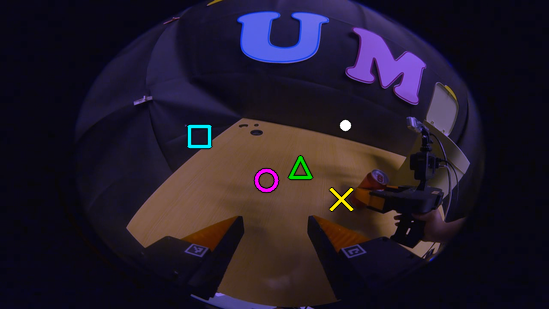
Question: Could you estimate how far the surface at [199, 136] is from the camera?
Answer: 0.648 metres

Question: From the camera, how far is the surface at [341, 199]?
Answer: 0.323 metres

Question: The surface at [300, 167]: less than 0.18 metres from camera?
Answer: no

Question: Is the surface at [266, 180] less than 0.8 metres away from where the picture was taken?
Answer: yes

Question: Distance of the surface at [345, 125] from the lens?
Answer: 0.527 metres

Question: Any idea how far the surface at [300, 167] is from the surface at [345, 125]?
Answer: 0.317 metres

